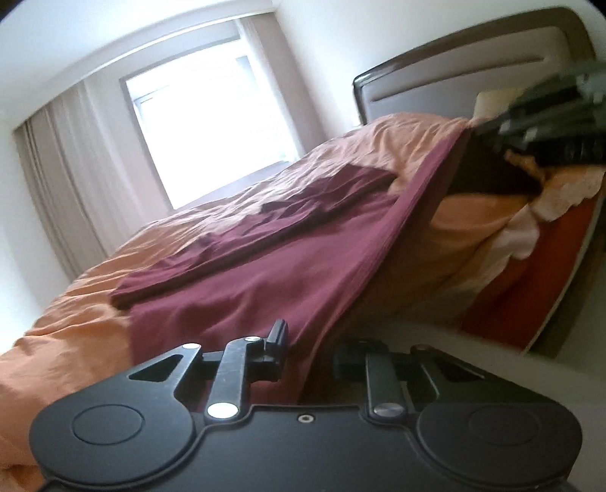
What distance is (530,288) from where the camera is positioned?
9.73 inches

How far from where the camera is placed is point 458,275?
27.3cm

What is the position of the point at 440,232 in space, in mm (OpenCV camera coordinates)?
(155, -33, 298)

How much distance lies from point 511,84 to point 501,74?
72mm

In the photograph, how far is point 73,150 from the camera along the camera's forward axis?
198.5 centimetres

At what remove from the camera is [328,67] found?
2.241 meters

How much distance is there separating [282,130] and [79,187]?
2275 mm

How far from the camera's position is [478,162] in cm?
14.1

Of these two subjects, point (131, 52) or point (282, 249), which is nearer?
point (282, 249)

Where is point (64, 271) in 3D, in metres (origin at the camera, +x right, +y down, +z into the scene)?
(-2.513, 0.118, 2.143)

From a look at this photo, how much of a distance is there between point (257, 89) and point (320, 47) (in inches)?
41.63

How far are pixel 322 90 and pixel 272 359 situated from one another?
10.034ft

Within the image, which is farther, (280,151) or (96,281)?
(280,151)

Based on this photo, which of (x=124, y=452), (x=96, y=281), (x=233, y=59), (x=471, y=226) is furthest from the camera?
(x=233, y=59)

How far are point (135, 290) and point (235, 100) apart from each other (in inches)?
126.57

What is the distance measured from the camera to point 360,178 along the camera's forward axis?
0.491 metres

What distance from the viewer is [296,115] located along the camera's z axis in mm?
2820

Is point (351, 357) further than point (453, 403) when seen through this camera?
Yes

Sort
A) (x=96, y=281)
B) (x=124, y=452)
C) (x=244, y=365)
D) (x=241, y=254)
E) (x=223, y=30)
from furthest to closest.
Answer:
(x=223, y=30) > (x=96, y=281) > (x=241, y=254) > (x=244, y=365) > (x=124, y=452)

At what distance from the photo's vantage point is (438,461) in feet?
0.133

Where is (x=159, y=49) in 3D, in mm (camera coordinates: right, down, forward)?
(-1595, -2302, 2123)

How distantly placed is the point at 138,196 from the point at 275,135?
1.708 metres

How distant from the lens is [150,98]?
8.184ft
